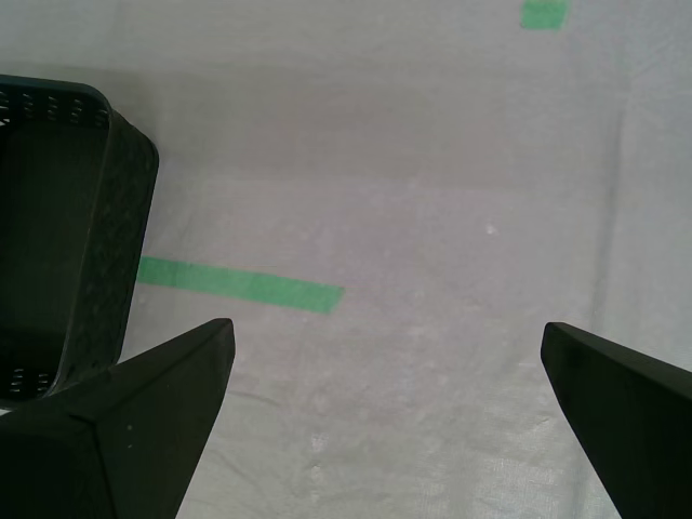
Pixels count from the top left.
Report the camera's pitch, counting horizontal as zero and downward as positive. 81 degrees
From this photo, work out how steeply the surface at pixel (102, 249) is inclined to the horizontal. 84 degrees
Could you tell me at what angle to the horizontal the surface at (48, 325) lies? 1 degree
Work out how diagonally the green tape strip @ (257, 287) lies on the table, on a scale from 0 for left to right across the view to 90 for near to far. 9 degrees
